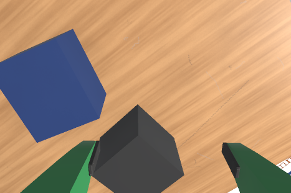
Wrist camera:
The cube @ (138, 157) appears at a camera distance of 157 mm.
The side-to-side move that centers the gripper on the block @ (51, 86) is 66 mm left.
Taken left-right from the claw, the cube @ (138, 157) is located 14 mm left.
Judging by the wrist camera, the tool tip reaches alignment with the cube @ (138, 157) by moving down.
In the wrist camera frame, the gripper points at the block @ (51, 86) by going up.
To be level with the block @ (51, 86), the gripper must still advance 17 mm.
